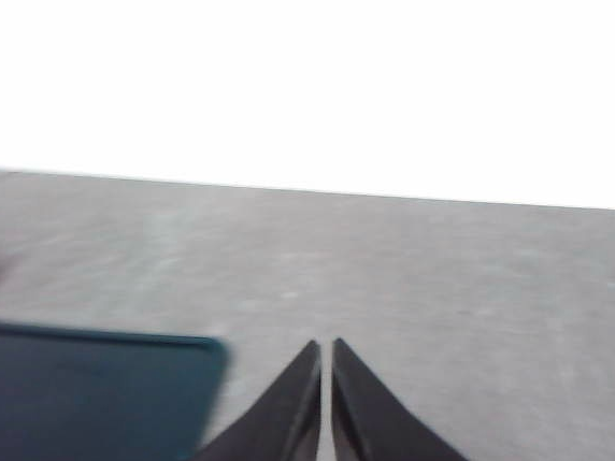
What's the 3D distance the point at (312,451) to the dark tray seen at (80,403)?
34.6 centimeters
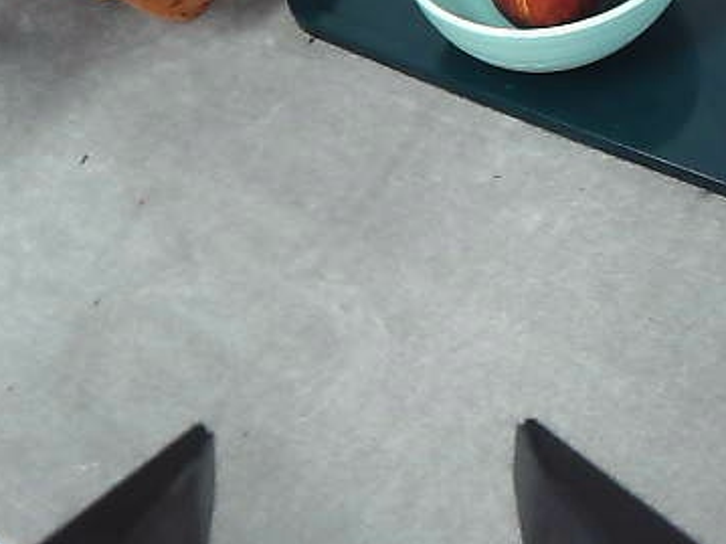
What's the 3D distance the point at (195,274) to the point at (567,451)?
29.9 centimeters
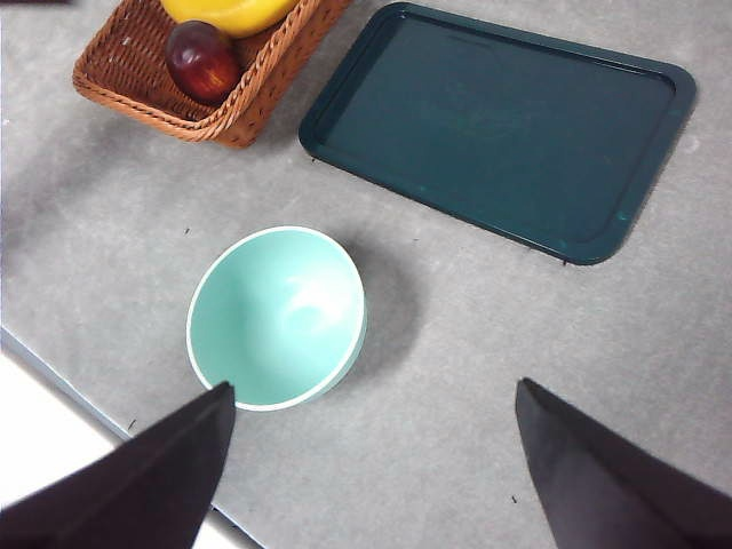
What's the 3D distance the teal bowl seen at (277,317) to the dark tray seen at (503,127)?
22.1 centimeters
